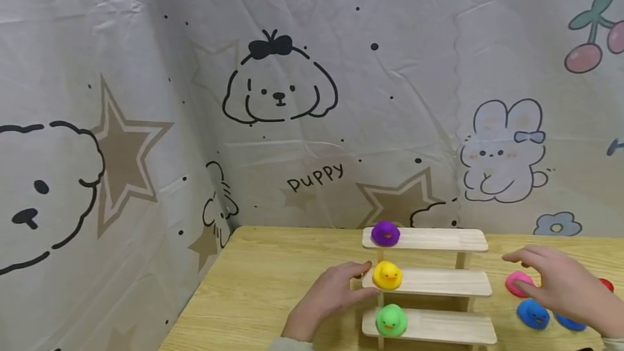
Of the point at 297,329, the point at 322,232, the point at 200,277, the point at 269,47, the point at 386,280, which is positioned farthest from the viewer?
the point at 322,232

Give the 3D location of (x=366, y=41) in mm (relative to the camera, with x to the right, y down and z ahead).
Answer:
(96, -265, 572)

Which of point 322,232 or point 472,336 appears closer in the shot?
point 472,336

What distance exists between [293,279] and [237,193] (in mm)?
277

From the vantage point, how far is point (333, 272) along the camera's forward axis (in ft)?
1.696

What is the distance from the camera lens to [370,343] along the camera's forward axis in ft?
1.792

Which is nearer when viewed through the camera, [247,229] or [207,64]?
[207,64]

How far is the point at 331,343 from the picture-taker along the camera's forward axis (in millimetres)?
566

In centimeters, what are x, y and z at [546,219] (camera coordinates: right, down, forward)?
(51.1, 10.7, 69.0)

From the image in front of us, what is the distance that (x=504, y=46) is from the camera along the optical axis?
0.525 m

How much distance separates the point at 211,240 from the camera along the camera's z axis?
0.743 m

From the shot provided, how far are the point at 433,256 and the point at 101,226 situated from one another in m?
0.594

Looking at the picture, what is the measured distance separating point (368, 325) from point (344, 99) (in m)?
0.445

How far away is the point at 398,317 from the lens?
0.490 m

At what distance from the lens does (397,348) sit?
1.737ft

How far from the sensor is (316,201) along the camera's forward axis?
2.608 feet

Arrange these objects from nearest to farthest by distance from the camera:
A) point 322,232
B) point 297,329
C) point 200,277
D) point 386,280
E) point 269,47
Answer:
point 297,329 < point 386,280 < point 269,47 < point 200,277 < point 322,232

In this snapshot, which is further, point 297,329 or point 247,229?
point 247,229

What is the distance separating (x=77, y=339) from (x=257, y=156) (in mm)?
458

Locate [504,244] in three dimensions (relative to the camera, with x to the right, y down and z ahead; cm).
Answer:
(42.4, 16.9, 70.2)

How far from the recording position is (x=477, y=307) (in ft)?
1.925

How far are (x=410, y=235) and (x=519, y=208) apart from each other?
1.041 feet

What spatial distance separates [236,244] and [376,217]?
0.353 meters
